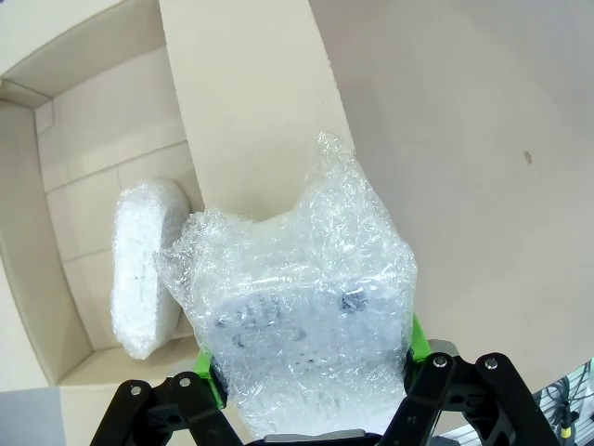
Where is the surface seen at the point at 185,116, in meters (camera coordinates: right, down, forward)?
(-0.086, -0.085, 0.241)

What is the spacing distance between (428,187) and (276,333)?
0.989 feet

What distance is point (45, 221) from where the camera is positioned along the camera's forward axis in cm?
34.7

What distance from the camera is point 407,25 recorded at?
0.331 m

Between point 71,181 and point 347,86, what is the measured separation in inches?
13.85

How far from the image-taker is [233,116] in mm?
239

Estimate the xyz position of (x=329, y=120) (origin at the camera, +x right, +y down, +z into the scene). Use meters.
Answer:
(0.025, -0.077, 0.235)

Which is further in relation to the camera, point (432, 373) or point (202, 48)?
point (202, 48)

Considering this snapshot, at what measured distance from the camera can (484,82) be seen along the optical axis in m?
0.336

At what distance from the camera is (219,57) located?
0.765 ft

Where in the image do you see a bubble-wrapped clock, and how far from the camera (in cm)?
(297, 308), 10.2 cm

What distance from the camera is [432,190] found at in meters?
0.353

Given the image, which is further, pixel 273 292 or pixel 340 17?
pixel 340 17

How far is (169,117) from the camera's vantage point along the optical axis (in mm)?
342

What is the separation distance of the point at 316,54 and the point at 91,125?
28.9 centimetres

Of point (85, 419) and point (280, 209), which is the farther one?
point (85, 419)

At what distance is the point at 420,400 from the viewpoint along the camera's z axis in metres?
0.081

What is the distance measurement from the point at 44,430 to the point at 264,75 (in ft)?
1.569
